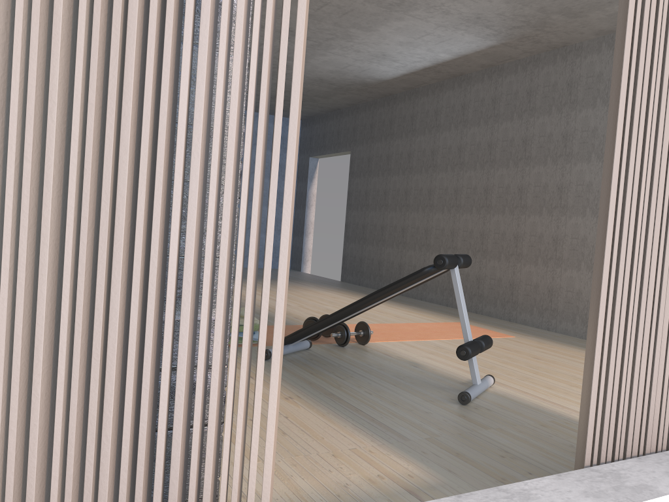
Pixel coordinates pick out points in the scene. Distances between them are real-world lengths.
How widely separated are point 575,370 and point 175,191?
11.9ft

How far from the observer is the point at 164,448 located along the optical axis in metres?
1.01

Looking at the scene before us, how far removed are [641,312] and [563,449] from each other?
1.00m

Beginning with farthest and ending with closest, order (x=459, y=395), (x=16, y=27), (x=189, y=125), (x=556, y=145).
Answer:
1. (x=556, y=145)
2. (x=459, y=395)
3. (x=189, y=125)
4. (x=16, y=27)

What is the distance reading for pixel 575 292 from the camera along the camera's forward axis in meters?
5.40

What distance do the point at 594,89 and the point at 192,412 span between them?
5049 mm

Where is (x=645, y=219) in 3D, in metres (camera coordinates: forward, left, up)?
(1.62, -0.87, 0.09)

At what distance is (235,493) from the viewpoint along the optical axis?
3.53 feet

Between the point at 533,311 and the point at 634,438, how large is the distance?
429 centimetres

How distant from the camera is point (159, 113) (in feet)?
3.30

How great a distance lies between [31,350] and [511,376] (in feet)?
10.6

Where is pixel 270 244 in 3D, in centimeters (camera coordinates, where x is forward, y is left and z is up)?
(107, 12, 1)

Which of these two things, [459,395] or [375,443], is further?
[459,395]

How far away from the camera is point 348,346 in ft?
13.6

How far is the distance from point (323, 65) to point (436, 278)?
2.92 metres

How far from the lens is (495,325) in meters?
5.71

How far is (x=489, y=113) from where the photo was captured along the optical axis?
21.2ft

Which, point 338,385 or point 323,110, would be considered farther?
point 323,110

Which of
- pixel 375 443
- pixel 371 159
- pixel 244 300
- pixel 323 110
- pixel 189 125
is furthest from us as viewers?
pixel 323 110

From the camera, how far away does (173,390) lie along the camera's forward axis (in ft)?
4.99

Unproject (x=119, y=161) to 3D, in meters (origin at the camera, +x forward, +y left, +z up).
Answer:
(0.94, 0.35, 0.14)

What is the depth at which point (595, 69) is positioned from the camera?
209 inches
